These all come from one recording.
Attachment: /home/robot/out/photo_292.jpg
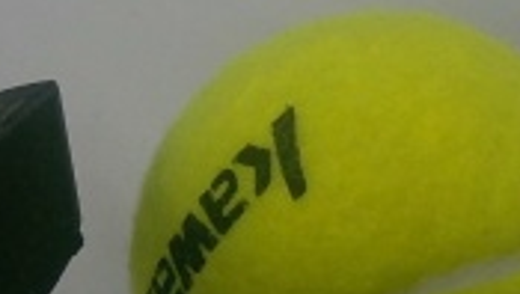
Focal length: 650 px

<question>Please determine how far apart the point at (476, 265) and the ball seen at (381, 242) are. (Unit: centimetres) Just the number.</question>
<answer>1.0</answer>
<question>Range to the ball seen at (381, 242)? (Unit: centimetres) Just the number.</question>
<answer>6.1</answer>
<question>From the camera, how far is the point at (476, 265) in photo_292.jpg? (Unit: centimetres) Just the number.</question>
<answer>6.1</answer>
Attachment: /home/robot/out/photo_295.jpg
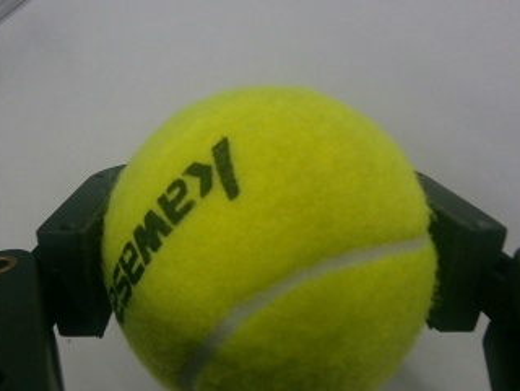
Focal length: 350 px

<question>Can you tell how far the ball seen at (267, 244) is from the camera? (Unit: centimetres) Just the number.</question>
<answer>5.5</answer>
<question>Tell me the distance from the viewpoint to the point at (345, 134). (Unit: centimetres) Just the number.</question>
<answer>6.3</answer>
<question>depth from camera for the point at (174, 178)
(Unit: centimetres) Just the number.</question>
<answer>5.9</answer>
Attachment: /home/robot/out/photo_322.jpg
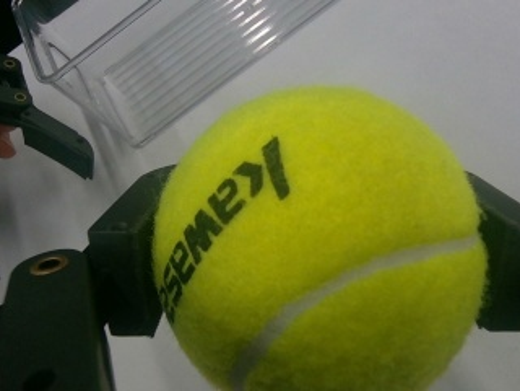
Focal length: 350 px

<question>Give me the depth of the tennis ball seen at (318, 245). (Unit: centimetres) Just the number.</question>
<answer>5.3</answer>
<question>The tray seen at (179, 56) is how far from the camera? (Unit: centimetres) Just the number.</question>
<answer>27.0</answer>
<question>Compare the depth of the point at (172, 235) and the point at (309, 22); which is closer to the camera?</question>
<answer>point at (172, 235)</answer>
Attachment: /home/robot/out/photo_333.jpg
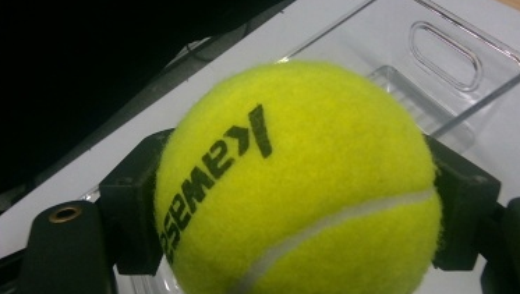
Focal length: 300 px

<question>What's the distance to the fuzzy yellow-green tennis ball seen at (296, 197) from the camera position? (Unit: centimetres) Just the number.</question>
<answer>5.4</answer>
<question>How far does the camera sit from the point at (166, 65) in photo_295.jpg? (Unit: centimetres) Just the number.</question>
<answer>20.0</answer>
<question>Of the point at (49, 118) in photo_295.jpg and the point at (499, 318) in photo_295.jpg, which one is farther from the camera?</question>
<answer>point at (49, 118) in photo_295.jpg</answer>
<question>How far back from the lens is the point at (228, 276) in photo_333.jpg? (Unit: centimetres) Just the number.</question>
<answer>5.8</answer>
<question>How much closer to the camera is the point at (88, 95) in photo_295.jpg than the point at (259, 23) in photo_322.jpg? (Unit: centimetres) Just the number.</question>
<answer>5.4</answer>
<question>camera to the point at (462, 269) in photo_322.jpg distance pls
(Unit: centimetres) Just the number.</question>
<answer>5.8</answer>
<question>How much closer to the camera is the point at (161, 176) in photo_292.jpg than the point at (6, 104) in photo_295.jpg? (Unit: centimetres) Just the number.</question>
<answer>13.1</answer>
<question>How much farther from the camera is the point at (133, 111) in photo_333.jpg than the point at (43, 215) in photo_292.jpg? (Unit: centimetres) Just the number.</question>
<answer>128.5</answer>
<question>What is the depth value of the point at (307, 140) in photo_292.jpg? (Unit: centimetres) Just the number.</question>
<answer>6.7</answer>
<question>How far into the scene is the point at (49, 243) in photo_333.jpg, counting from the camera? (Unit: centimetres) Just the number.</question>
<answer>6.2</answer>
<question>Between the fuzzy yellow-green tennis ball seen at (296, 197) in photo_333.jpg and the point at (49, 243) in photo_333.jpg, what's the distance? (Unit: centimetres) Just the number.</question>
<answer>5.2</answer>
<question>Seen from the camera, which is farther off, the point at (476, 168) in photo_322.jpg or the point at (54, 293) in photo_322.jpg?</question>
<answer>point at (476, 168) in photo_322.jpg</answer>
